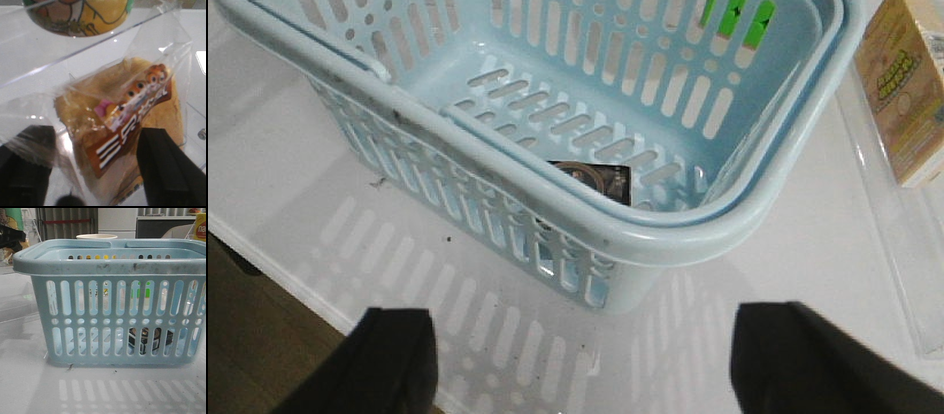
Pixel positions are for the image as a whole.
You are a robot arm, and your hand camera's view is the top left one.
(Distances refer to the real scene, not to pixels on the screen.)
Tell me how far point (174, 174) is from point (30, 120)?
0.23m

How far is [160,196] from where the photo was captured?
7.9 cm

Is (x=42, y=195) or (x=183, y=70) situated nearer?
(x=42, y=195)

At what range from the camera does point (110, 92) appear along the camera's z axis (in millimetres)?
107

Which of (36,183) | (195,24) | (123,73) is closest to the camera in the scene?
(36,183)

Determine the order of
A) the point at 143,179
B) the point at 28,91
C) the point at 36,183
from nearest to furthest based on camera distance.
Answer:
the point at 36,183 < the point at 143,179 < the point at 28,91

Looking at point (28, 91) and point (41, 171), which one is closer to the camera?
point (41, 171)

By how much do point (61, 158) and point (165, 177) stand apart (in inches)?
1.78

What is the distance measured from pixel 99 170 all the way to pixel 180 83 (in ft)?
0.98

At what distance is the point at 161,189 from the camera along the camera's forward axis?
77mm

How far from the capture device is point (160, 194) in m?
0.08

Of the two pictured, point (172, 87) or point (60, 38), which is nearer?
point (172, 87)

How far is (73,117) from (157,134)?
0.04 m

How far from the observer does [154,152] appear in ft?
0.30

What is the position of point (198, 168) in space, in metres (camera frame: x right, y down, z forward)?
(0.036, 0.025, 0.083)

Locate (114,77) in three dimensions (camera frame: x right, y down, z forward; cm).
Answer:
(0.7, -1.5, 12.3)

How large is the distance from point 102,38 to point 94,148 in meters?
0.35

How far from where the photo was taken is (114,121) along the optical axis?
0.315 ft

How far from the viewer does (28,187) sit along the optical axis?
7.4 centimetres

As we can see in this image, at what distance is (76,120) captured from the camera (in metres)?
0.10

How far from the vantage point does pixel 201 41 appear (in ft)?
1.42

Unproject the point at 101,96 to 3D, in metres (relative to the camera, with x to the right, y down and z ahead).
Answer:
(-0.001, -0.003, 0.104)
